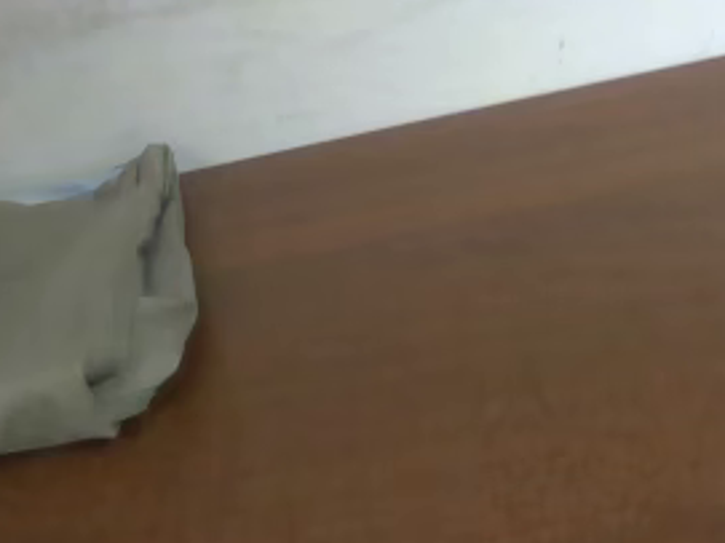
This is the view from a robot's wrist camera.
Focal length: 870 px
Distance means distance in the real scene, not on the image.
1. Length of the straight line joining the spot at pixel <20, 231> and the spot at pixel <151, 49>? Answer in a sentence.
The actual distance between the spot at pixel <20, 231> and the spot at pixel <151, 49> is close to 6.1 inches.
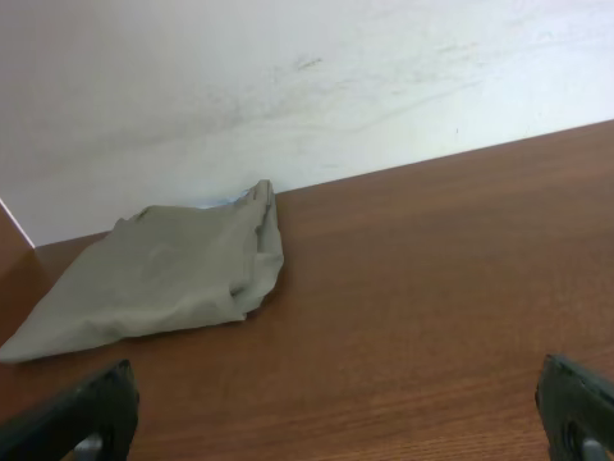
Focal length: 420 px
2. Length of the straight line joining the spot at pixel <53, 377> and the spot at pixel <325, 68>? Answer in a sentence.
The actual distance between the spot at pixel <53, 377> and the spot at pixel <325, 68> is close to 18.5 inches.
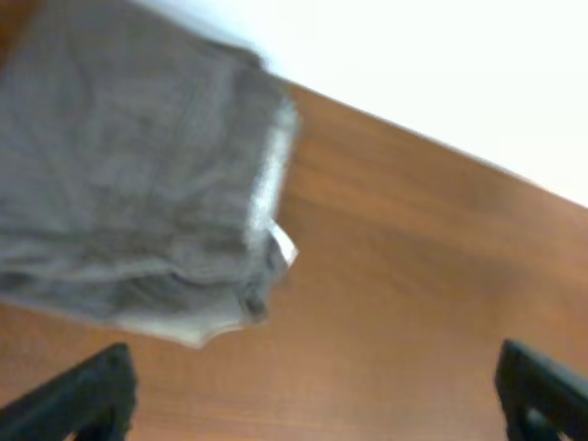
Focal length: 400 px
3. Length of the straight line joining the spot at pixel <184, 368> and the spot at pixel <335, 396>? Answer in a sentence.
The actual distance between the spot at pixel <184, 368> and the spot at pixel <335, 396> is close to 6.6 inches.
